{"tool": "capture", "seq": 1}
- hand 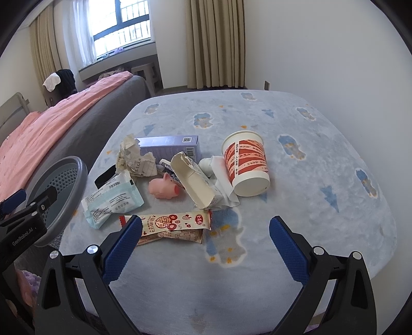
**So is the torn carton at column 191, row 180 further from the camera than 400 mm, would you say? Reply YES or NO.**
NO

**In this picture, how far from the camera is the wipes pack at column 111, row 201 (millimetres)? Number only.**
208

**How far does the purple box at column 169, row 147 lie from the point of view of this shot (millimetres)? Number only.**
265

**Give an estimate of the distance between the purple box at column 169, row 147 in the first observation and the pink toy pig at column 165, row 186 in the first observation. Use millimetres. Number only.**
78

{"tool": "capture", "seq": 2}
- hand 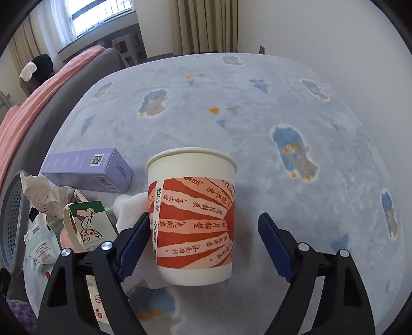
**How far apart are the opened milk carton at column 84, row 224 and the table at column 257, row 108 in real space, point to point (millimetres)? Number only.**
252

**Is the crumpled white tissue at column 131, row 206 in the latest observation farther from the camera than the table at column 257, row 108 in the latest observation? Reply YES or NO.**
NO

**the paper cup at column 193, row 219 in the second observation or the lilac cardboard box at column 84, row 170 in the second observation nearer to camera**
paper cup

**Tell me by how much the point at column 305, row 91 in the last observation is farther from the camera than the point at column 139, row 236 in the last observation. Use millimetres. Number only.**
164

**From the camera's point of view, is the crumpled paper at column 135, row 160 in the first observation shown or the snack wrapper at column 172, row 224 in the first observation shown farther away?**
crumpled paper

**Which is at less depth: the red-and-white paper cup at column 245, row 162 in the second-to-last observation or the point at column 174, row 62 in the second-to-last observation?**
red-and-white paper cup at column 245, row 162 in the second-to-last observation

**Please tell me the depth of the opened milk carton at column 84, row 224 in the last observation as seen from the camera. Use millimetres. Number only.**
89

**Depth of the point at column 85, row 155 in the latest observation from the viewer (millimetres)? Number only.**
135

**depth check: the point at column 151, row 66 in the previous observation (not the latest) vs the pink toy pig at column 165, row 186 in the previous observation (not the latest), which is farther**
point at column 151, row 66 in the previous observation (not the latest)

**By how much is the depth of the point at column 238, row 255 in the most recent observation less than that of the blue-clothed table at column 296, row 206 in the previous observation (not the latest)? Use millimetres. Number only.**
91

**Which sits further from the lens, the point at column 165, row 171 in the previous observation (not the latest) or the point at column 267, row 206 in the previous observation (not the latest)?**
point at column 165, row 171 in the previous observation (not the latest)

